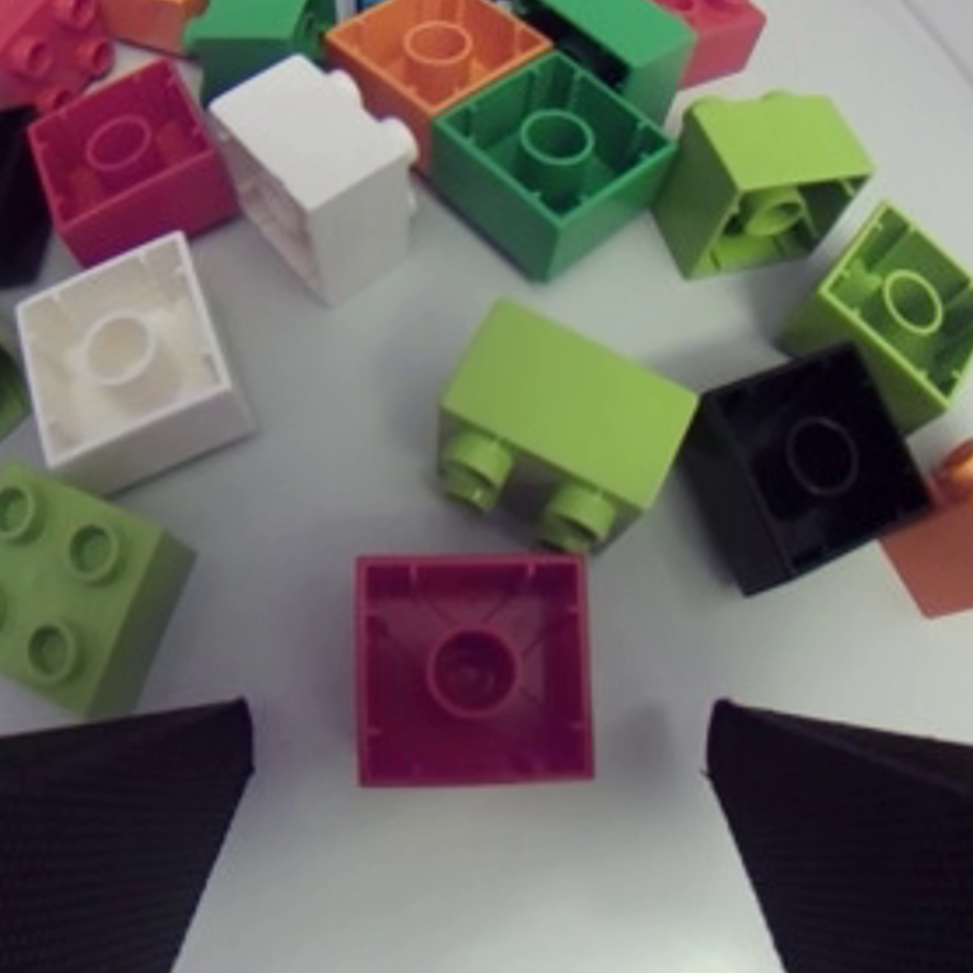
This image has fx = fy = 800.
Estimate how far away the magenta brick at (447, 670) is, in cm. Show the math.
Physical size ≈ 3.1 cm
Edge pixels: (359, 673), (587, 666)
Size in pixels = sqrt((587 - 359)^2 + (673 - 666)^2) = 228 px
Depth = focal length * physical size / size in pixels = 800 * 3.1 / 228 = 10.9 cm
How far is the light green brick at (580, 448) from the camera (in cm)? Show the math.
Physical size ≈ 3.1 cm
Edge pixels: (449, 383), (659, 488)
Size in pixels = sqrt((659 - 449)^2 + (488 - 383)^2) = 235 px
Depth = focal length * physical size / size in pixels = 800 * 3.1 / 235 = 10.6 cm
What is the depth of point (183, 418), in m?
0.113
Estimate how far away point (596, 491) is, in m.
0.106
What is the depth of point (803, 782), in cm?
8.4
